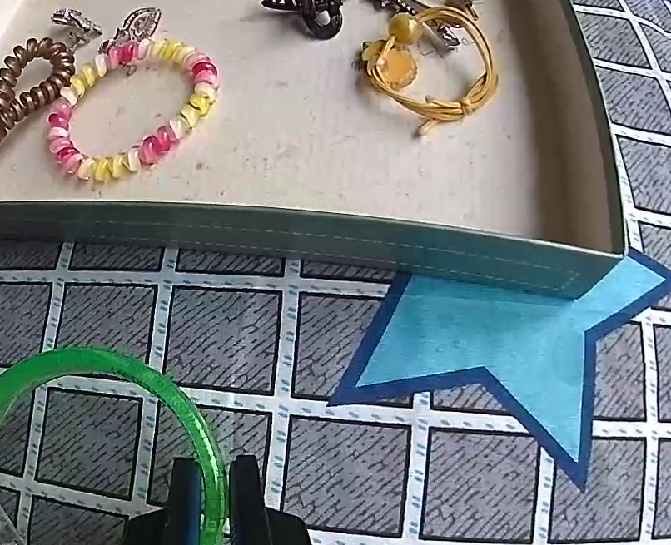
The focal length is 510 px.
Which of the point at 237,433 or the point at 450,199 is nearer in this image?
the point at 237,433

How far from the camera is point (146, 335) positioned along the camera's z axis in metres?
0.163

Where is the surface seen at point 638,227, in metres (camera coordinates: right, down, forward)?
(0.120, -0.021, 0.174)

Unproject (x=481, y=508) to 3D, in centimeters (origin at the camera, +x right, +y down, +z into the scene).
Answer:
(4.8, 6.9, 14.1)

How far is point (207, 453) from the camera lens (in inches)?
4.55

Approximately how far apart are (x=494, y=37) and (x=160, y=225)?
0.165 metres

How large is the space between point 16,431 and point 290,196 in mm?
130

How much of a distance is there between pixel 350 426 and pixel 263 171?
9.3 centimetres

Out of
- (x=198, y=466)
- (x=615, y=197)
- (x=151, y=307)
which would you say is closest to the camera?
(x=198, y=466)

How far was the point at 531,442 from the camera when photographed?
0.148 metres

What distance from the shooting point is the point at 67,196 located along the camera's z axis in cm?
18.1

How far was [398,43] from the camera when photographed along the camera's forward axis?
0.623 feet

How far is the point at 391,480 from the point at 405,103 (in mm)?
128

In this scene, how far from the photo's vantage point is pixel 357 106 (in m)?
0.189

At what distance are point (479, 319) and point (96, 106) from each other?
0.573ft

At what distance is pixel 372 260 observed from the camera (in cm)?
16.2

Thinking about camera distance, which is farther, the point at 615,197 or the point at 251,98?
the point at 251,98

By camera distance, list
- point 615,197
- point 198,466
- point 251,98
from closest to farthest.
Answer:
point 198,466 → point 615,197 → point 251,98

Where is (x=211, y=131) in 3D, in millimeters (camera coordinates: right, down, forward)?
(-45, -55, 187)

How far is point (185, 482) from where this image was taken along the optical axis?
0.100 meters

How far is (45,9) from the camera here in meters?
0.232

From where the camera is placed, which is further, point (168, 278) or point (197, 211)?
point (168, 278)

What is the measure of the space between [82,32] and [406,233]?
0.604 ft
